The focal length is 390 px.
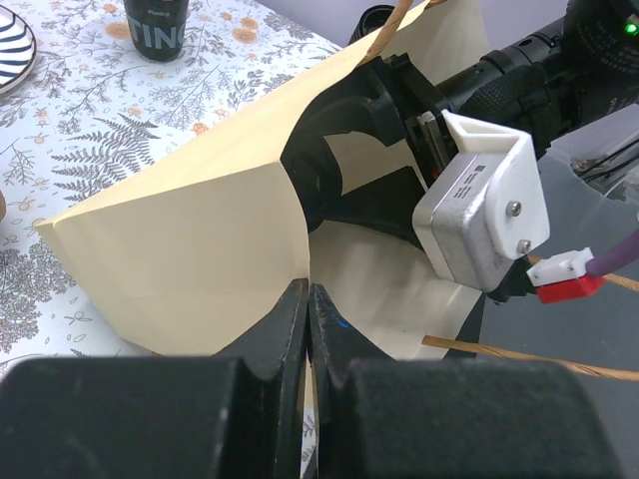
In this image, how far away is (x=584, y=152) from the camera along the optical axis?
0.701 meters

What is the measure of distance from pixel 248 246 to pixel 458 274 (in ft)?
0.278

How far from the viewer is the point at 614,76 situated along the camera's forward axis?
16.6 centimetres

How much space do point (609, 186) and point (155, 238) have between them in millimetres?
794

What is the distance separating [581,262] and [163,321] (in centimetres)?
20.1

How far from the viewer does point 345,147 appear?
0.922 ft

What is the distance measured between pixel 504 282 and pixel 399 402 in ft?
0.470

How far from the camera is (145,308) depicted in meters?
0.219

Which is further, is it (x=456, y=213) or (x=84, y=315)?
(x=84, y=315)

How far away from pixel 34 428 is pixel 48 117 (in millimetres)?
515

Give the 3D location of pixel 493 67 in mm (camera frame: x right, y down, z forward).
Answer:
(93, -90, 198)

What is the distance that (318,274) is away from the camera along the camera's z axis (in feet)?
1.019

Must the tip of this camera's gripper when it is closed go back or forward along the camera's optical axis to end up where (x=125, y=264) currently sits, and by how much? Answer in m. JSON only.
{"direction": "forward", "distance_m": 0.046}

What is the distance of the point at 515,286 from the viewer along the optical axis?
0.156 metres

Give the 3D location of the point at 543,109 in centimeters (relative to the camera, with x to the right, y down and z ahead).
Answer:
(11.4, -6.6, 19.1)

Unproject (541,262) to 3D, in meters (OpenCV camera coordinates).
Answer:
(0.092, 0.008, 0.156)

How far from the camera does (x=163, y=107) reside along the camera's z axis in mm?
494

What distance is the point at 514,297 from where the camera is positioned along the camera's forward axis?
19.64 inches

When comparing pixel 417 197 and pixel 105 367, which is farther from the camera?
pixel 417 197

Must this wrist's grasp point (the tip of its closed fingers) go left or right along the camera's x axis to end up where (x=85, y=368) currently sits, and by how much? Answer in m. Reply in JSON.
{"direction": "left", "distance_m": 0.018}

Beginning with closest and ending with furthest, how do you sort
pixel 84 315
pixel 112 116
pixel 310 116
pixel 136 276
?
pixel 136 276, pixel 310 116, pixel 84 315, pixel 112 116

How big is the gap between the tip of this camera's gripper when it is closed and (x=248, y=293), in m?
0.027

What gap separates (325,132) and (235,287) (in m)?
0.111

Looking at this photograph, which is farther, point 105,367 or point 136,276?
point 136,276

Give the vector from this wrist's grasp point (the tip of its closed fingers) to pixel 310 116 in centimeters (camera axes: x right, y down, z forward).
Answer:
(0.0, -9.0, 7.1)

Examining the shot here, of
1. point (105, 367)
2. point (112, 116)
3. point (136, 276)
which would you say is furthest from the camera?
point (112, 116)

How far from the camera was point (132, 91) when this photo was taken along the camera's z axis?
1.617 ft
